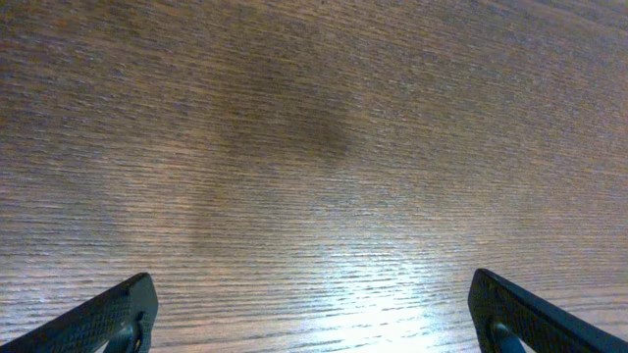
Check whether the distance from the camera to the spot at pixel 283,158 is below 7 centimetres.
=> No
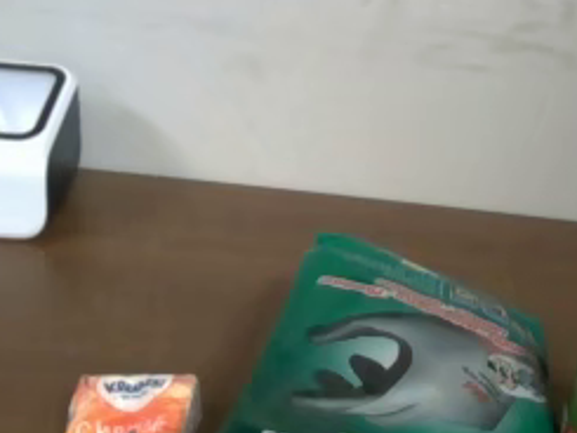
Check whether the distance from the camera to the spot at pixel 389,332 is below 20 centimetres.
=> No
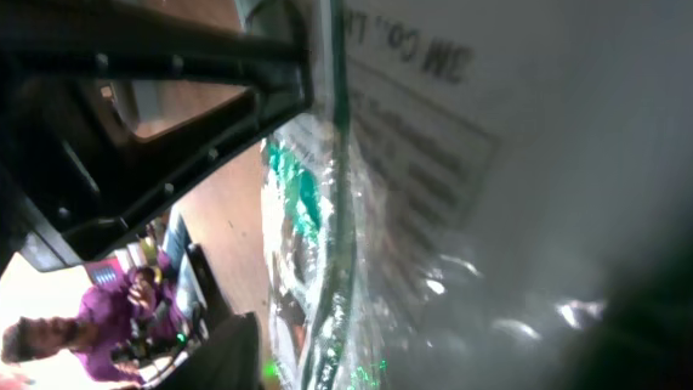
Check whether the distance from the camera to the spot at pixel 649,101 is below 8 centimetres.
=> Yes
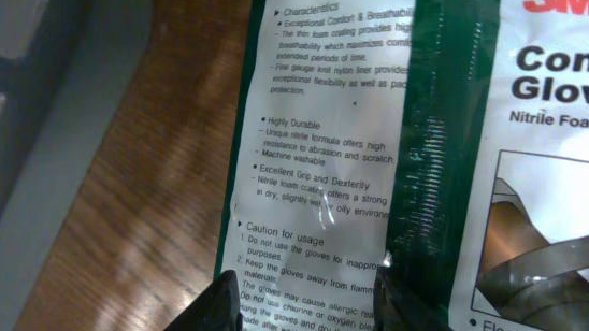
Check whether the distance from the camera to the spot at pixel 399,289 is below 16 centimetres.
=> Yes
